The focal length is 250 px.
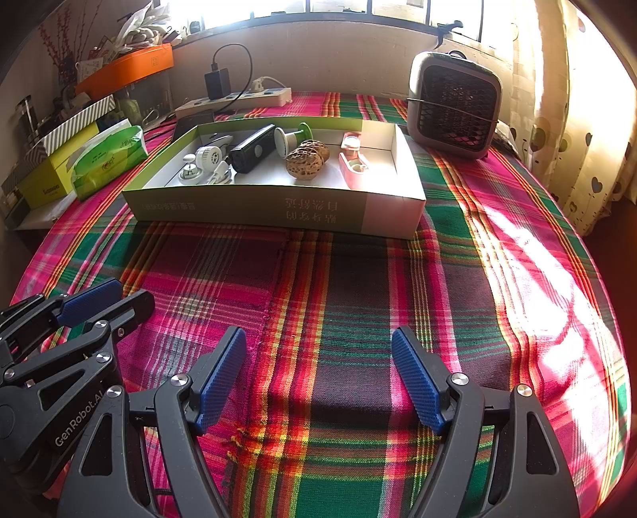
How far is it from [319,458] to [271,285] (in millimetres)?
98

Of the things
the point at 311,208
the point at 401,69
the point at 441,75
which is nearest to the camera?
the point at 311,208

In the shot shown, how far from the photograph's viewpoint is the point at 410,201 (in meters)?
0.137

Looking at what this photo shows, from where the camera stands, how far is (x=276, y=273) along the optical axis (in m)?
0.147

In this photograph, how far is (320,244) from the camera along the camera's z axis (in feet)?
0.522

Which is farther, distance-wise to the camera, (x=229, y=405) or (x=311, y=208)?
(x=311, y=208)

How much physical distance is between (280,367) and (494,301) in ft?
0.457

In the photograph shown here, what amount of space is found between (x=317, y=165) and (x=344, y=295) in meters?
0.114

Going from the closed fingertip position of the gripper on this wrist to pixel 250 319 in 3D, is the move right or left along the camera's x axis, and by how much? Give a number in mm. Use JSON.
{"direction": "left", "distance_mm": 37}

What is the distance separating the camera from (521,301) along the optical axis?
0.129 metres

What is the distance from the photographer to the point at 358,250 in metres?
0.156

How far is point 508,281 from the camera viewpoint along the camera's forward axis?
0.456ft

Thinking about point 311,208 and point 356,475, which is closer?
point 356,475

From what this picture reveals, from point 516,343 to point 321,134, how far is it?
26.4cm

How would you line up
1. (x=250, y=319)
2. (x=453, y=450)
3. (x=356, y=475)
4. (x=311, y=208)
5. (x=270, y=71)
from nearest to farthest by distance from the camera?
(x=453, y=450), (x=356, y=475), (x=250, y=319), (x=311, y=208), (x=270, y=71)

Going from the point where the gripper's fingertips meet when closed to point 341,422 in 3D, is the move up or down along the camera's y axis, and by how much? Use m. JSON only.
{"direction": "down", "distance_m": 0.034}

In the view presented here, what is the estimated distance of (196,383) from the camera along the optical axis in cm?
6.9

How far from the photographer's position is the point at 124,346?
11.2 centimetres

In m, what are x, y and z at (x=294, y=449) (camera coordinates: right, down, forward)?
(-0.010, 0.080, 0.086)

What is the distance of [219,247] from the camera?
160 mm

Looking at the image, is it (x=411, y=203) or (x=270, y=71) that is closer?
(x=411, y=203)

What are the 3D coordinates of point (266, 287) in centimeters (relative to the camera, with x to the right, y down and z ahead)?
(-2.9, 1.2, 14.1)

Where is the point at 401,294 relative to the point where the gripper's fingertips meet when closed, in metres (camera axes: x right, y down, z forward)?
(0.048, -0.021, 0.008)

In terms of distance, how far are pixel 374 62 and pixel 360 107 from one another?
0.187 m

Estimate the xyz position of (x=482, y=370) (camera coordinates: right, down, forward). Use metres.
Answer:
(0.089, 0.055, 0.101)

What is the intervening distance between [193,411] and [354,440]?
7.1 centimetres

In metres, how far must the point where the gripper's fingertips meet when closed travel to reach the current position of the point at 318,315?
0.011
